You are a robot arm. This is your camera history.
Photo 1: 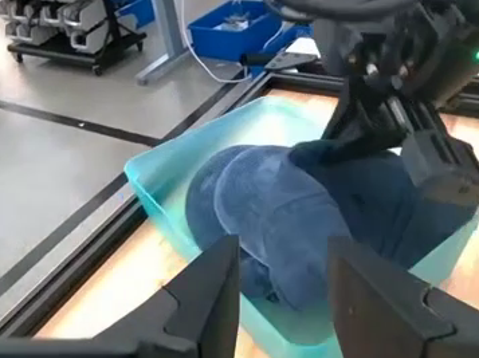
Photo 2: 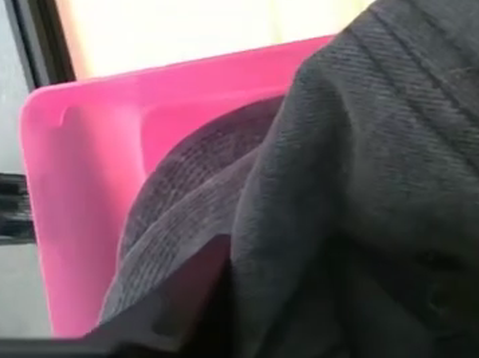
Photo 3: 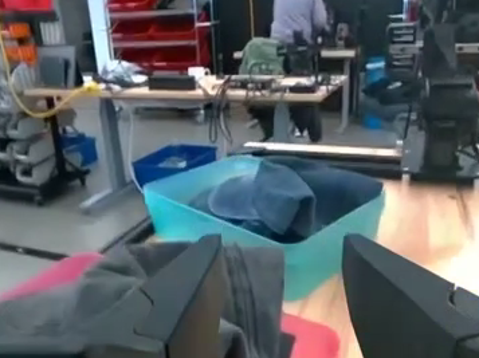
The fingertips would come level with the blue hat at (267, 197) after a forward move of 32 centimeters.
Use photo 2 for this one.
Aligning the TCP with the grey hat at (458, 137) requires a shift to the right.
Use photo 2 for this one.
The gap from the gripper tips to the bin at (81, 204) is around 14 centimeters.
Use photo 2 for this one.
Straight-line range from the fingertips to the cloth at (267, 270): 3 centimeters.
